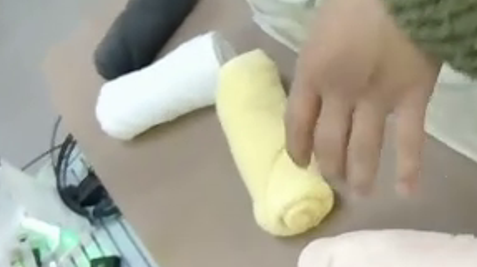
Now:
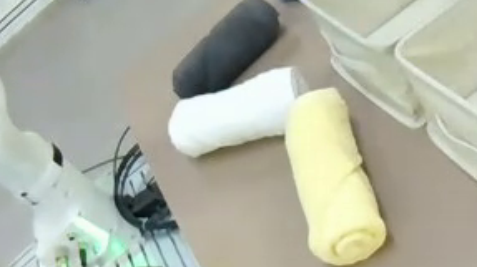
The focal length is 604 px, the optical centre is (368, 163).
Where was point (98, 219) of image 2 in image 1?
[46, 215]
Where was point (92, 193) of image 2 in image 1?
[35, 189]
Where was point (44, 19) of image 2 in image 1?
out of view
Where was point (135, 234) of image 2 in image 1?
[84, 224]
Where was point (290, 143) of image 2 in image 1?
[221, 114]
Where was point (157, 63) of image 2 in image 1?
[79, 46]
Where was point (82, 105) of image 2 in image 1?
[19, 92]
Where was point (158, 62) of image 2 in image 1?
[81, 44]
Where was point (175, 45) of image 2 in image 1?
[95, 24]
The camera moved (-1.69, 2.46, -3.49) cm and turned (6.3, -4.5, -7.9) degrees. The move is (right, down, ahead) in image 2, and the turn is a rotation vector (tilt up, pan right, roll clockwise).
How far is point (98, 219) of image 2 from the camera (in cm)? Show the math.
Match in image 1: (46, 215)
Lens distortion: too large to triangulate
Depth: about 102.8 cm
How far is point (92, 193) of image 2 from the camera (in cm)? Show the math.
Match in image 1: (35, 189)
Lens distortion: too large to triangulate
Depth: about 103.6 cm
